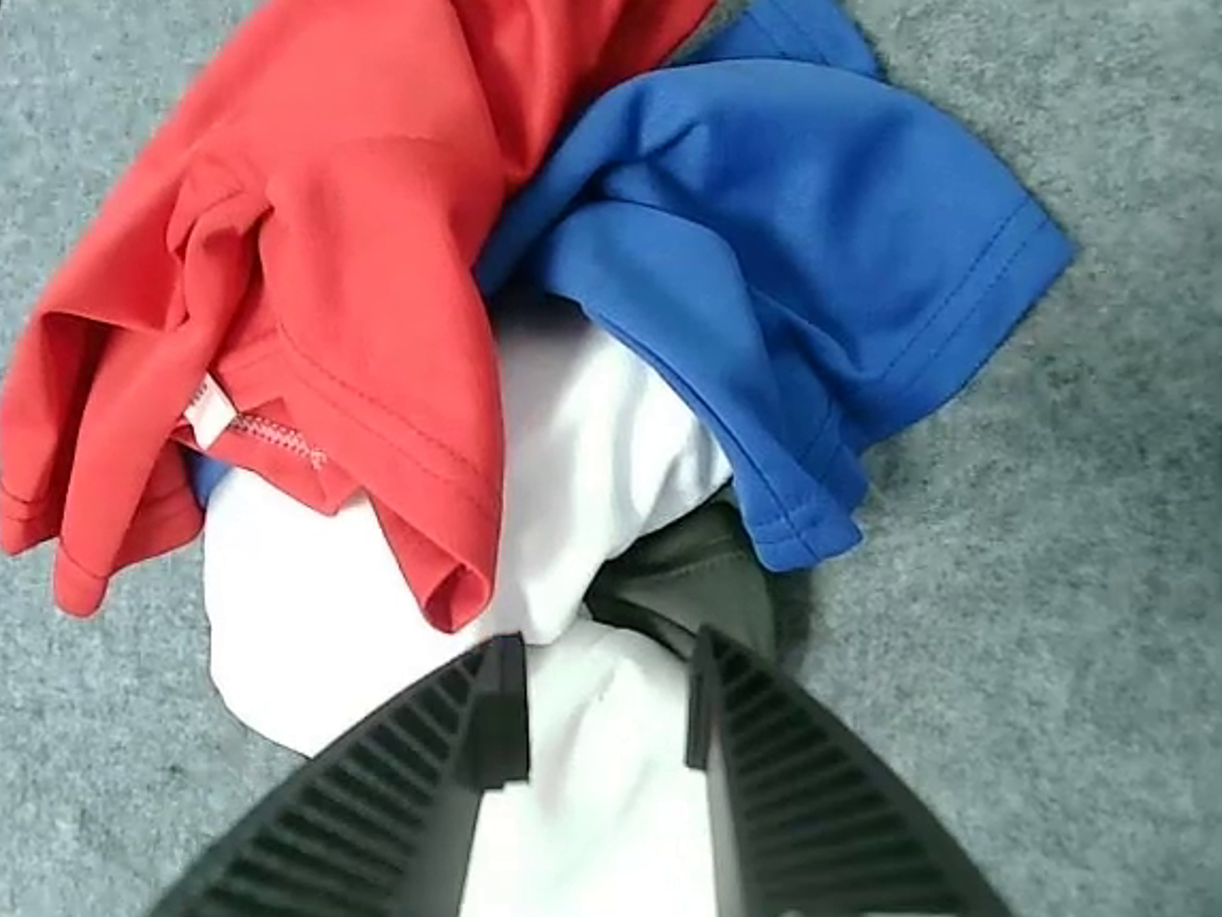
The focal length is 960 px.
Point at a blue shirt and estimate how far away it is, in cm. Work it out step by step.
Location: (798, 263)
Edges: (606, 96), (935, 409)
Span in pixels = √((935 - 606)² + (409 - 96)²) = 454 px
Actual span ≈ 11.5 cm
Depth = focal length × actual span / span in pixels = 960 × 11.5 / 454 = 24.3 cm
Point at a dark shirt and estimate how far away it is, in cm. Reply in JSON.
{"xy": [700, 578], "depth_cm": 24.6}
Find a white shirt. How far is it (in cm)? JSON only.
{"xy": [566, 815], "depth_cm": 24.3}
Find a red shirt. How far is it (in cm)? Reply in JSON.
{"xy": [288, 263], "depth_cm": 20.6}
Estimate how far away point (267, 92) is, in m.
0.23
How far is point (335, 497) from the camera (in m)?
0.23
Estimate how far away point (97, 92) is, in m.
0.38
